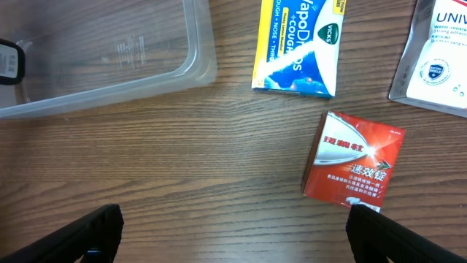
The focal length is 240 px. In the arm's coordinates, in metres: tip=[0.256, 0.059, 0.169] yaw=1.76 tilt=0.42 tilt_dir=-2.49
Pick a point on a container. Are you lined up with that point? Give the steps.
Container: at (115, 51)
Spot straight below the gripper: (263, 153)
Error right in the picture ~ -0.193 m
Error up in the picture ~ 0.126 m
Picture right, in the arm's axes = (cos(yaw), sin(yaw)) = (cos(1.76), sin(1.76)) = (-0.188, 0.982)
Picture up, in the arm's axes = (-sin(yaw), cos(yaw)) = (-0.982, -0.188)
Move = error right * picture right + error up * picture up = -0.193 * (-0.188, 0.982) + 0.126 * (-0.982, -0.188) = (-0.087, -0.213) m
Target = tip + move = (0.256, 0.059) + (-0.087, -0.213) = (0.169, -0.154) m
Distance to move = sqrt((-0.087)**2 + (-0.213)**2) = 0.230 m
Lined up (within 0.02 m)? 0.230 >= 0.02, so no
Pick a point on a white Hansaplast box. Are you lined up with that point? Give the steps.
White Hansaplast box: at (430, 79)
Spot straight below the gripper: (263, 153)
Error right in the picture ~ 0.143 m
Error up in the picture ~ 0.073 m
Picture right, in the arm's axes = (cos(yaw), sin(yaw)) = (cos(1.76), sin(1.76)) = (-0.188, 0.982)
Picture up, in the arm's axes = (-sin(yaw), cos(yaw)) = (-0.982, -0.188)
Move = error right * picture right + error up * picture up = 0.143 * (-0.188, 0.982) + 0.073 * (-0.982, -0.188) = (-0.099, 0.127) m
Target = tip + move = (0.256, 0.059) + (-0.099, 0.127) = (0.157, 0.186) m
Distance to move = sqrt((-0.099)**2 + 0.127**2) = 0.161 m
Lined up (within 0.02 m)? 0.161 >= 0.02, so no
